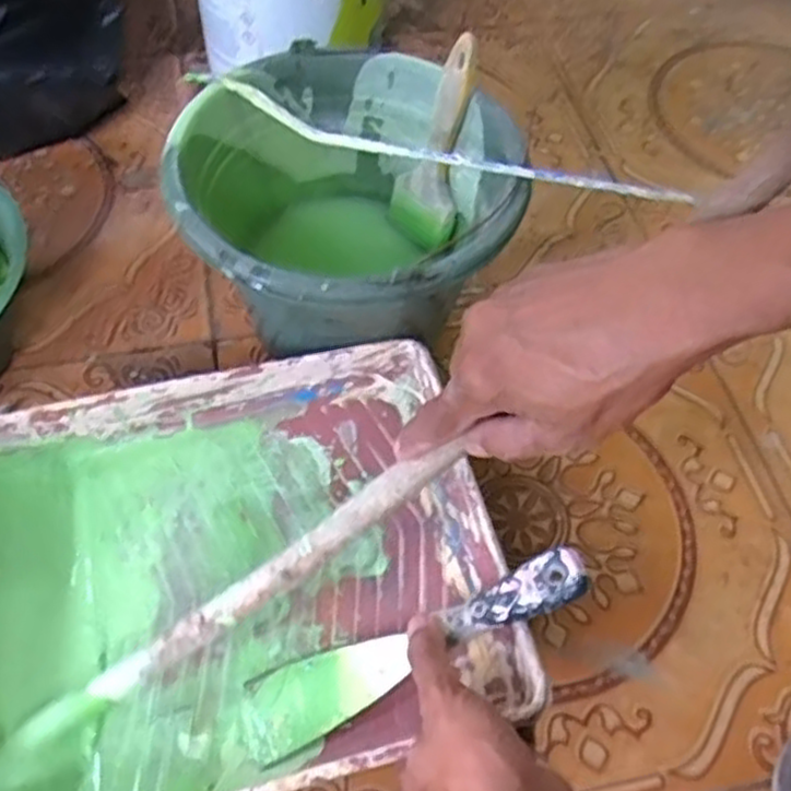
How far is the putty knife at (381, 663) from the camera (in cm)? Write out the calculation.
Opposite edges: (244, 732), (583, 561)
True size parallel to the image plane: about 20.8 cm
Size in pixels = sqrt((583 - 244)^2 + (732 - 561)^2) = 380 px
Focal length: about 820 px
Distance = focal length * true size / size in pixels = 820 * 20.8 / 380 = 44.9 cm
